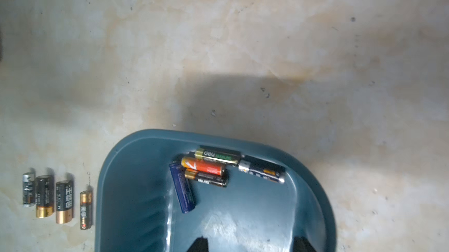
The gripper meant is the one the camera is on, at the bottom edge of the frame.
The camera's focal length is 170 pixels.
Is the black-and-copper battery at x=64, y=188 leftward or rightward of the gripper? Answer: Left for the black-and-copper battery at x=64, y=188.
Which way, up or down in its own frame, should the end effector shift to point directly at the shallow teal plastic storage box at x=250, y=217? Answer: It's down in the gripper's frame.
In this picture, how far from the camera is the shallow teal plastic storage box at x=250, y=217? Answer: About 17 cm from the camera.
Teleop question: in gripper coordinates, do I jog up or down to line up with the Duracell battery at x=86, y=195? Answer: In the gripper's own frame, pointing straight at the Duracell battery at x=86, y=195 requires the gripper to move down.
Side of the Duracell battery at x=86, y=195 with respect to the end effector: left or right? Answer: Pretty sure it's left.
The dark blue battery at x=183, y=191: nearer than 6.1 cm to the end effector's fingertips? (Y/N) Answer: N
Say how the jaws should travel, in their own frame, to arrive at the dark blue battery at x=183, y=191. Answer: Shift 6 cm left, 2 cm down and 7 cm forward.
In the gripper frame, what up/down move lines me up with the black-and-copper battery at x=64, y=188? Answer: Shift 5 cm down.
